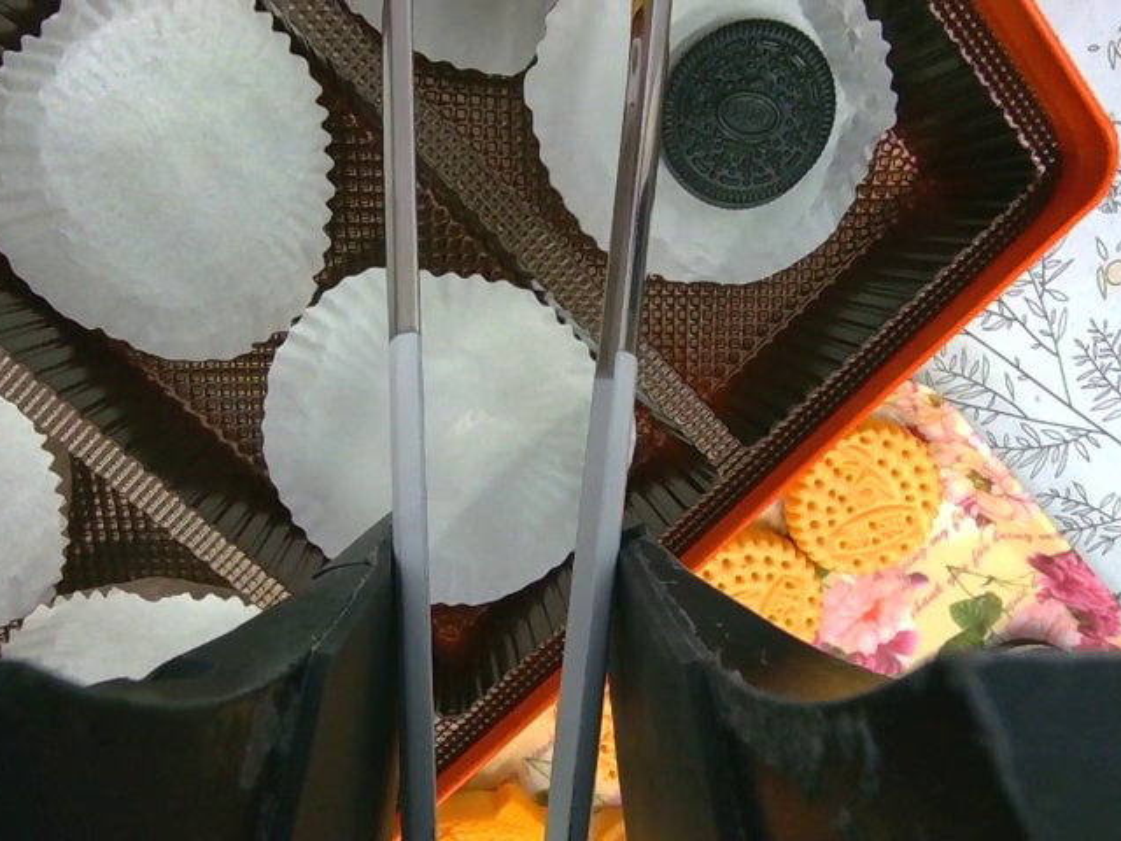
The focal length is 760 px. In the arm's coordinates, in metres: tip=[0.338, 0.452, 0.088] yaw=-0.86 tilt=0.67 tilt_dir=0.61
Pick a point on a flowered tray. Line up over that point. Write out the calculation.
Flowered tray: pixel (994, 586)
Going straight down, the gripper lands at: (492, 441)
Error right in the image ≈ 0.166 m
Error up in the image ≈ -0.055 m
Image right, in the arm's axes = (cos(yaw), sin(yaw)) = (cos(-0.86), sin(-0.86)) = (0.652, -0.758)
Image up, in the arm's axes = (-sin(yaw), cos(yaw)) = (0.758, 0.652)
Move = error right × image right + error up × image up = 0.166 × (0.652, -0.758) + (-0.055) × (0.758, 0.652) = (0.067, -0.162) m
New position = tip + move = (0.338, 0.452) + (0.067, -0.162) = (0.405, 0.290) m
Distance to move = √(0.067² + (-0.162)²) = 0.175 m
Already lined up (within 0.02 m)? 0.175 ≥ 0.02, so no
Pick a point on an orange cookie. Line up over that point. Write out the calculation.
Orange cookie: pixel (864, 498)
Going straight down, the gripper lands at: (492, 441)
Error right in the image ≈ 0.111 m
Error up in the image ≈ -0.019 m
Image right, in the arm's axes = (cos(yaw), sin(yaw)) = (cos(-0.86), sin(-0.86)) = (0.652, -0.758)
Image up, in the arm's axes = (-sin(yaw), cos(yaw)) = (0.758, 0.652)
Move = error right × image right + error up × image up = 0.111 × (0.652, -0.758) + (-0.019) × (0.758, 0.652) = (0.058, -0.097) m
New position = tip + move = (0.338, 0.452) + (0.058, -0.097) = (0.396, 0.355) m
Distance to move = √(0.058² + (-0.097)²) = 0.113 m
Already lined up (within 0.02 m)? 0.113 ≥ 0.02, so no
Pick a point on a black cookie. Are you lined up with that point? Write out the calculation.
Black cookie: pixel (750, 88)
Going straight down, the gripper lands at: (492, 441)
Error right in the image ≈ 0.069 m
Error up in the image ≈ 0.095 m
Image right, in the arm's axes = (cos(yaw), sin(yaw)) = (cos(-0.86), sin(-0.86)) = (0.652, -0.758)
Image up, in the arm's axes = (-sin(yaw), cos(yaw)) = (0.758, 0.652)
Move = error right × image right + error up × image up = 0.069 × (0.652, -0.758) + 0.095 × (0.758, 0.652) = (0.117, 0.010) m
New position = tip + move = (0.338, 0.452) + (0.117, 0.010) = (0.455, 0.462) m
Distance to move = √(0.117² + 0.010²) = 0.117 m
Lined up (within 0.02 m)? 0.117 ≥ 0.02, so no
